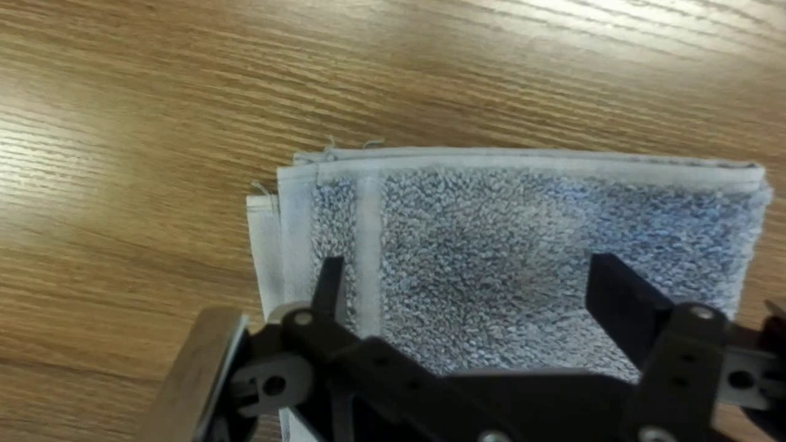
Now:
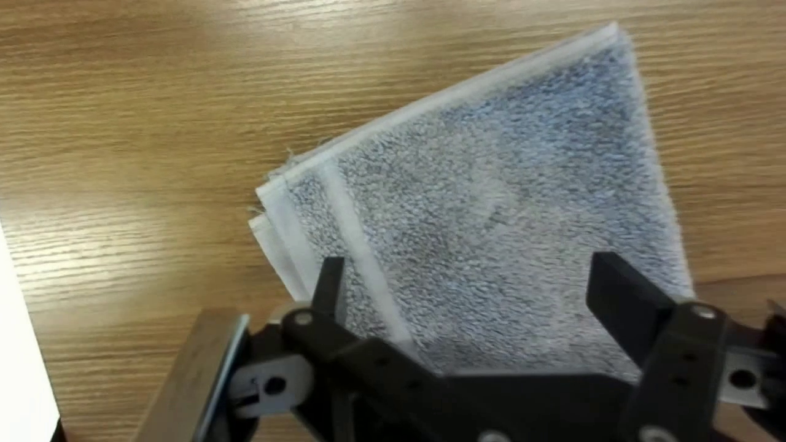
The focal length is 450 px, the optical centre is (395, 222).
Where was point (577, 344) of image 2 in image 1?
hidden
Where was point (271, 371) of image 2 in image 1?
on the gripper
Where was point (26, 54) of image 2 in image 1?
out of view
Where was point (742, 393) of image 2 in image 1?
on the gripper
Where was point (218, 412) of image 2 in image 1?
on the gripper
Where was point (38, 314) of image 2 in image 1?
out of view
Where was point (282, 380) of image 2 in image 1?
on the gripper
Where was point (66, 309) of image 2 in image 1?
out of view
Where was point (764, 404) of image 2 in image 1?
on the gripper
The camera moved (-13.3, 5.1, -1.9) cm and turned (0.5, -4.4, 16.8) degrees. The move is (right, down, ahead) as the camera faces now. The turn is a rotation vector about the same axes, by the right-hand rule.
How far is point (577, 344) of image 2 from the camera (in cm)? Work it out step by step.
In image 1: hidden, so can't triangulate
Estimated depth ≈ 24.6 cm
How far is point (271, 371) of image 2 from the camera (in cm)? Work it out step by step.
In image 1: it moves with the camera, so can't triangulate
Estimated depth ≈ 11.0 cm
